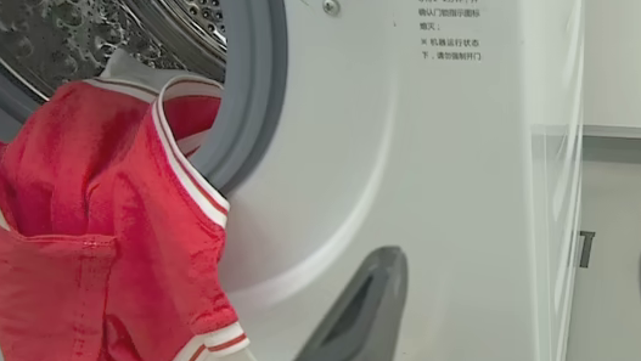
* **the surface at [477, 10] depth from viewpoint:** 26.3 centimetres
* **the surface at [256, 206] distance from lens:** 39.6 centimetres
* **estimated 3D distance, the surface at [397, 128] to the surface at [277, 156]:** 8.6 centimetres
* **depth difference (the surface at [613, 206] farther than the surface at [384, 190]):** 48.3 centimetres
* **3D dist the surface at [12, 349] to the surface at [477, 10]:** 35.5 centimetres
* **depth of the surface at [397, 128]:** 30.8 centimetres
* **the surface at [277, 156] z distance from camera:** 36.8 centimetres
